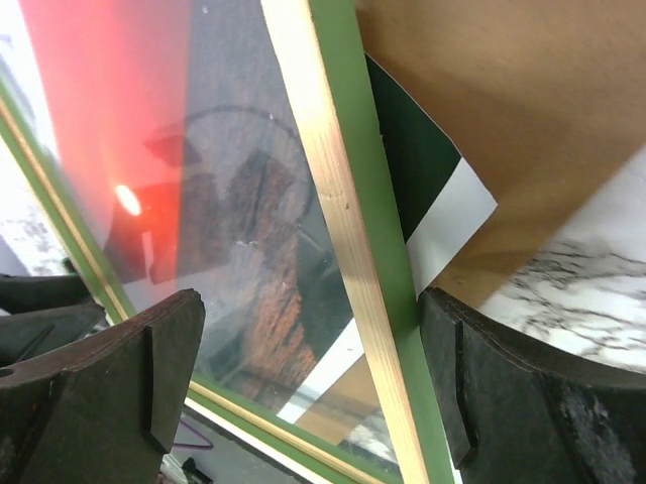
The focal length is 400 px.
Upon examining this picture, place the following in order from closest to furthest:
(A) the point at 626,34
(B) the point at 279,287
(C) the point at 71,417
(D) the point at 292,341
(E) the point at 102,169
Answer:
1. (C) the point at 71,417
2. (A) the point at 626,34
3. (B) the point at 279,287
4. (D) the point at 292,341
5. (E) the point at 102,169

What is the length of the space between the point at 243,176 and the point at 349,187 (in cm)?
9.2

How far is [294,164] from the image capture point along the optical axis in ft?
0.552

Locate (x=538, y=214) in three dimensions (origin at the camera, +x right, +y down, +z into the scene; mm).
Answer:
(72, -10, 134)

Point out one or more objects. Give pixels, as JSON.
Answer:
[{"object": "clear glossy sheet", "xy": [252, 252]}]

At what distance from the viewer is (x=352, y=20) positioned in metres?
0.115

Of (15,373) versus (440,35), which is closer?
(15,373)

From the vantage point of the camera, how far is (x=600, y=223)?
126 mm

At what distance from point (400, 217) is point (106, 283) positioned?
0.341 metres

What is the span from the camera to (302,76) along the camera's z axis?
0.362 feet

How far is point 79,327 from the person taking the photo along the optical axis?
12.52 inches

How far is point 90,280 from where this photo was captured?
366 mm

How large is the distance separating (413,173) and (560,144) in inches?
1.75

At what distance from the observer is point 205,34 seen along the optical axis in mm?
162

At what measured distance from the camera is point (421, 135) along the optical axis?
0.397ft

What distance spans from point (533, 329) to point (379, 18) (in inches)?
5.21

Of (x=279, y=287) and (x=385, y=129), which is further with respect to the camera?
(x=279, y=287)

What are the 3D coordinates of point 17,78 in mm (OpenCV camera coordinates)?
(-229, -124, 291)
